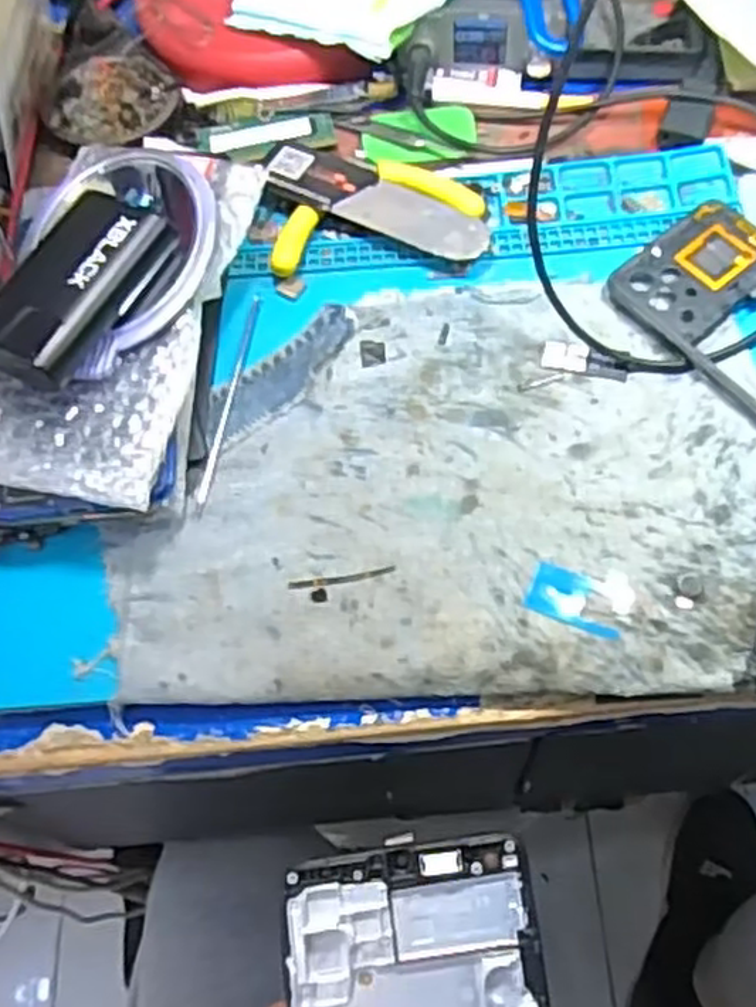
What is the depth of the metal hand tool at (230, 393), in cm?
40.0
